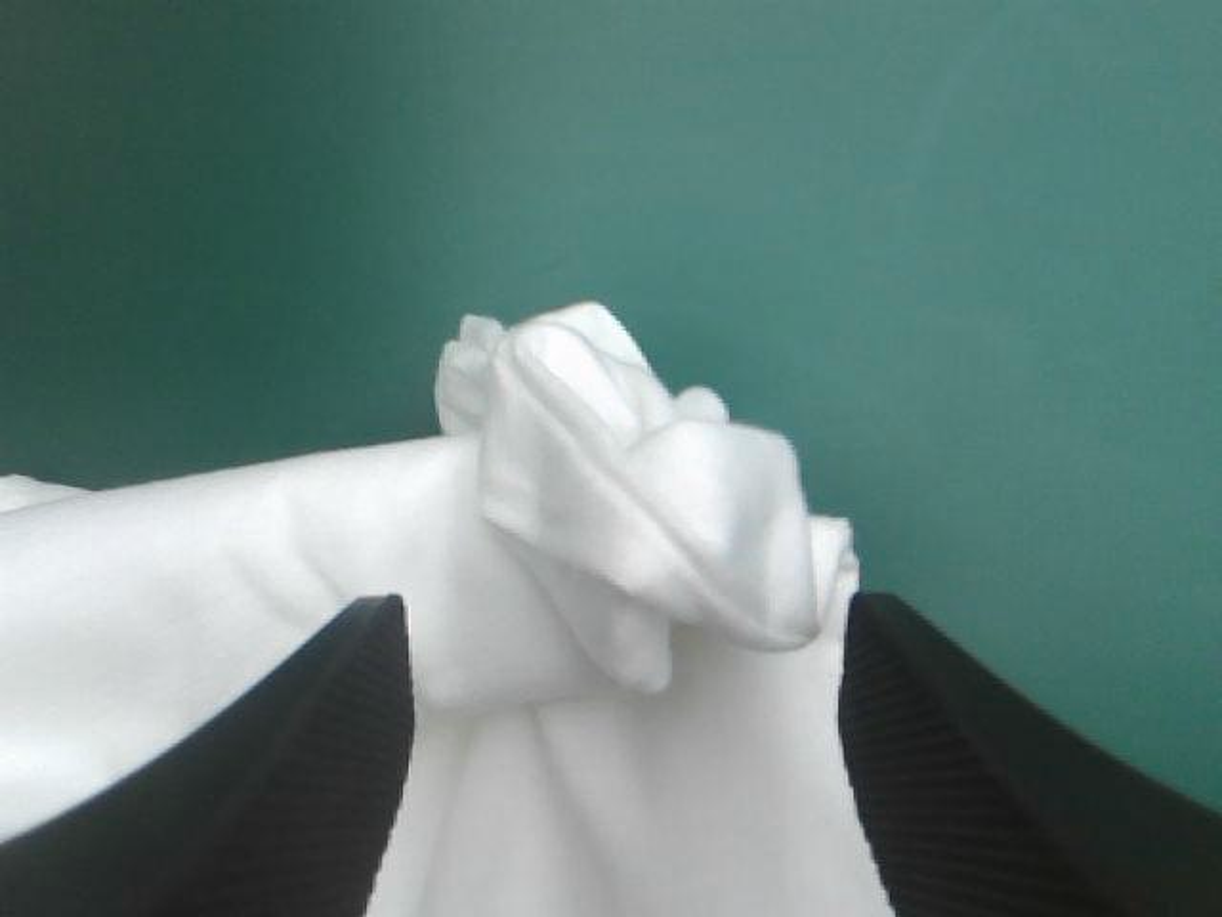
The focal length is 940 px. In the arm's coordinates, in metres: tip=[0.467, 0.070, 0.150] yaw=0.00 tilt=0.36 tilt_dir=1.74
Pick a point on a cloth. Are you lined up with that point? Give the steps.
Cloth: at (613, 568)
Where the gripper would land: (620, 662)
Error right in the picture: about -0.001 m
Error up in the picture: about 0.014 m
Picture right, in the arm's axes = (cos(yaw), sin(yaw)) = (cos(0.00), sin(0.00)) = (1.000, 0.000)
Picture up, in the arm's axes = (-sin(yaw), cos(yaw)) = (0.000, 1.000)
Move = error right * picture right + error up * picture up = -0.001 * (1.000, 0.000) + 0.014 * (0.000, 1.000) = (-0.001, 0.014) m
New position = tip + move = (0.467, 0.070) + (-0.001, 0.014) = (0.466, 0.084) m
Length of the move = sqrt((-0.001)^2 + 0.014^2) = 0.014 m
Lined up (within 0.02 m)? 0.014 < 0.02, so yes
